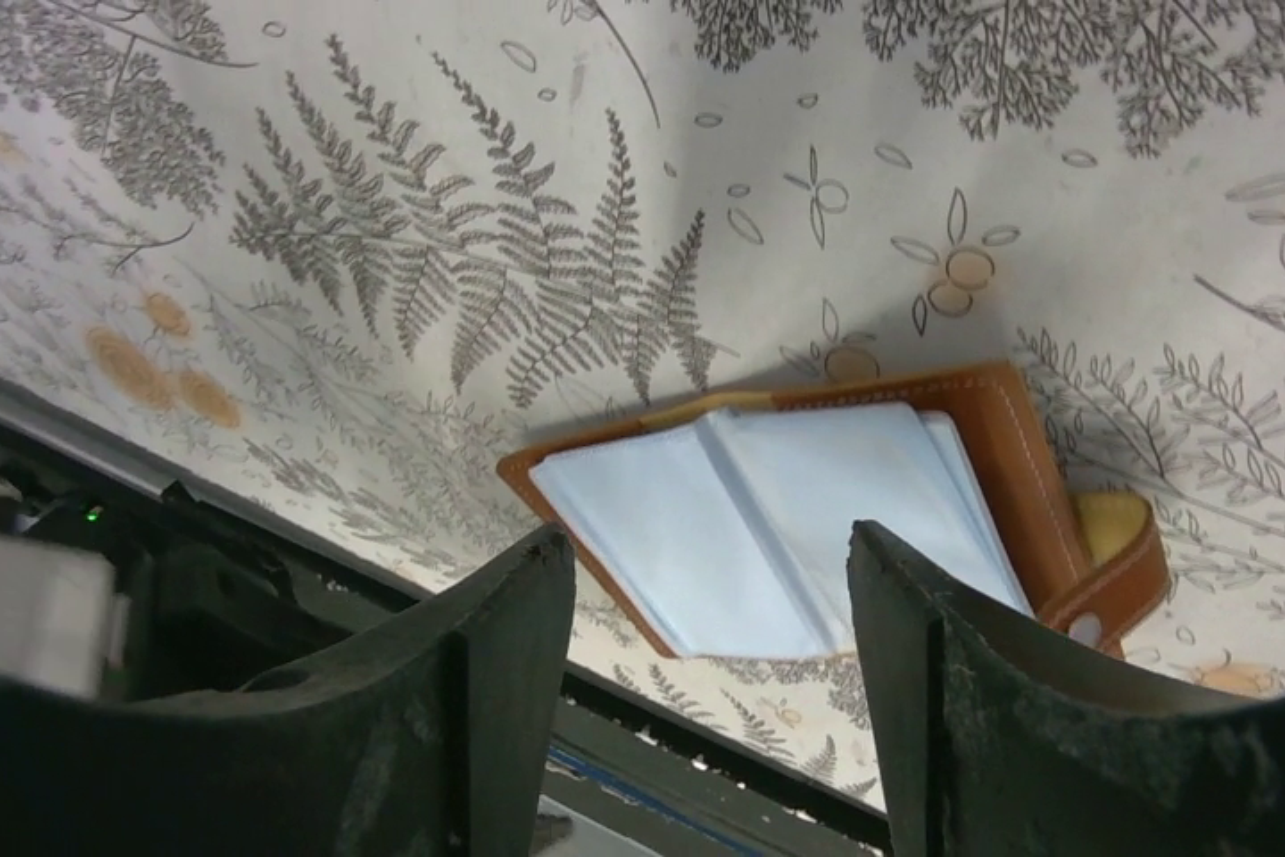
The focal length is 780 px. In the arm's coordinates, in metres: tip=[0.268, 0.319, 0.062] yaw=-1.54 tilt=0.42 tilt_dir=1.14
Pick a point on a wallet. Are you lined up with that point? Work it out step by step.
Wallet: at (1082, 543)
Spot straight below the gripper: (795, 375)
Gap right in the picture: about 0.073 m
Gap up in the picture: about -0.024 m
Picture right, in the arm's axes = (cos(yaw), sin(yaw)) = (cos(-1.54), sin(-1.54)) = (0.031, -1.000)
Picture up, in the arm's axes = (-sin(yaw), cos(yaw)) = (1.000, 0.031)
Move = gap right * picture right + gap up * picture up = 0.073 * (0.031, -1.000) + (-0.024) * (1.000, 0.031) = (-0.022, -0.074) m
New position = tip + move = (0.268, 0.319) + (-0.022, -0.074) = (0.246, 0.245) m
Length of the move = sqrt((-0.022)^2 + (-0.074)^2) = 0.077 m
Lined up (within 0.02 m)? 0.077 >= 0.02, so no
